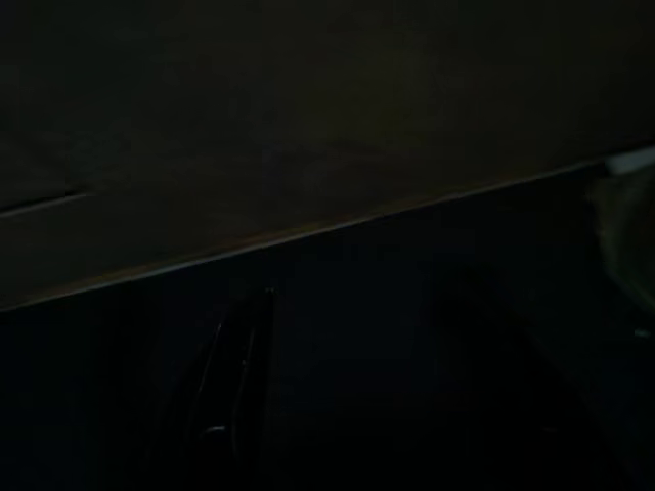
[request] Guess how far pixel [234, 446] is from the lens.
[reply] 6.6 centimeters
